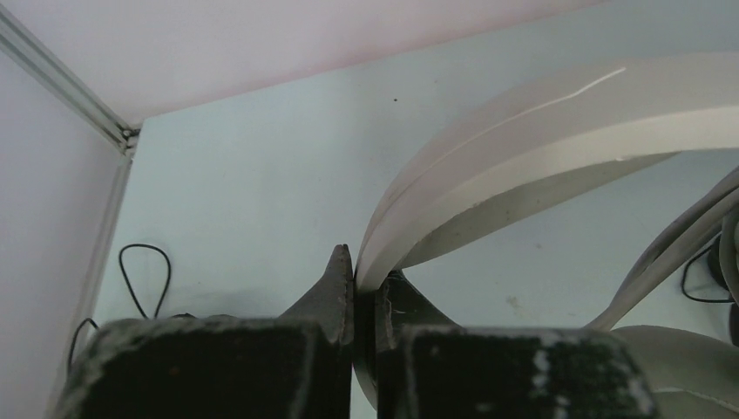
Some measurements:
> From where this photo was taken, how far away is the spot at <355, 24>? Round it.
approximately 57 centimetres
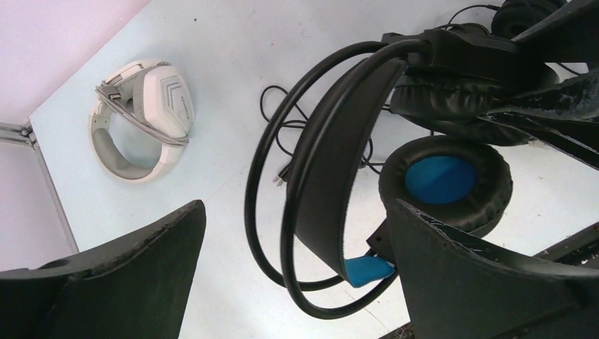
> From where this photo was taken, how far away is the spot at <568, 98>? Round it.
approximately 13 centimetres
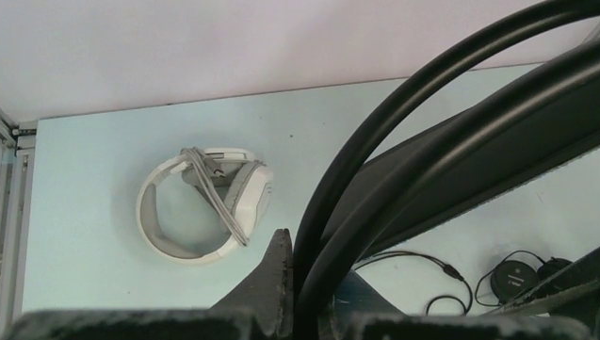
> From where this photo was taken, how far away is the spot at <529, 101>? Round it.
approximately 7 centimetres
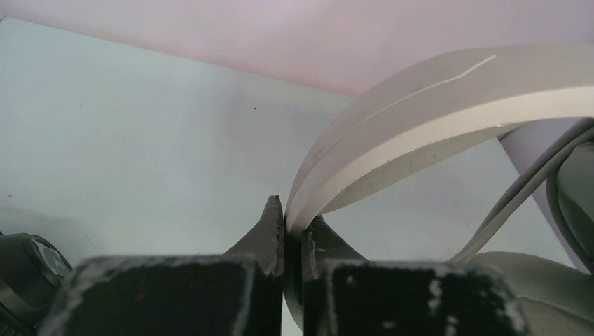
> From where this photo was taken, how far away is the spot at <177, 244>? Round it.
approximately 39 centimetres
